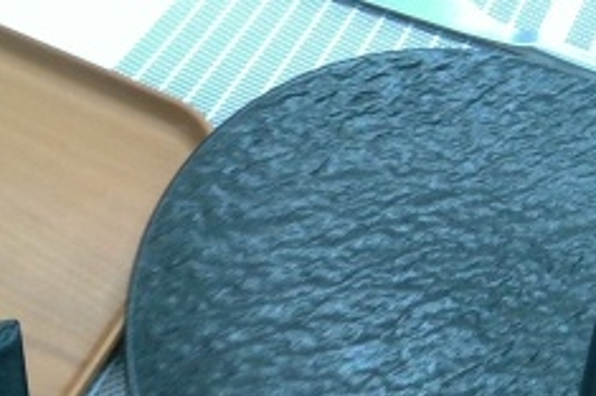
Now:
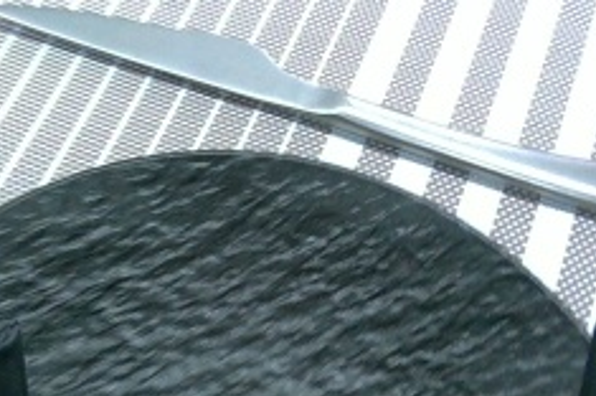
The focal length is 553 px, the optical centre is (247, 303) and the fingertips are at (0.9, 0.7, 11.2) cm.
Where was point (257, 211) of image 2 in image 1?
[489, 93]
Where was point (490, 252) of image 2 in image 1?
out of view
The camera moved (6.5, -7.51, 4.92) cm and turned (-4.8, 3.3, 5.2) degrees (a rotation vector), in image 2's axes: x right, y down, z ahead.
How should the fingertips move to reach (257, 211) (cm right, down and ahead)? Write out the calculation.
Match in image 1: (489, 93)
Lens distortion: small
With the camera's turn undone = (489, 93) rotated by (4.8, -3.3, -5.2) degrees = (438, 23)
Parallax in y = 23 - 211 = -188 px
Pixels from centre = 23 - 303 = -280 px
Depth = (focal length × move down - pixels from centre × move ahead) / parallax = (553 × (-7.51) - (-280) × 4.92) / (-188) = (-4153.03 - (-1377.6)) / (-188) = -2775.43 / (-188) = 14.8 cm
Right of the camera = (x - centre x) × depth / focal length = (257 - 247) × 14.8 / 553 = 0.3 cm
Down from the camera = (y - centre y) × depth / focal length = (211 - 303) × 14.8 / 553 = -2.5 cm
From the fingertips = (right, down, depth) - fingertips = (0.3, -2.5, 14.8) - (0.9, 0.7, 11.2) = (-0.6, -3.2, 3.6) cm
Would the fingertips close on that exact spot? no
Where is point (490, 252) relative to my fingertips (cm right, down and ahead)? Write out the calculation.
Match in image 1: out of view, so can't triangulate
Depth by eye ≈ 13.8 cm
Right of the camera = (x - centre x) × depth / focal length = (490 - 247) × 13.8 / 553 = 6.1 cm
Down from the camera = (y - centre y) × depth / focal length = (252 - 303) × 13.8 / 553 = -1.3 cm
From the fingertips = (right, down, depth) - fingertips = (6.1, -1.3, 13.8) - (0.9, 0.7, 11.2) = (5.2, -2.0, 2.6) cm
Would the fingertips close on that exact spot? no
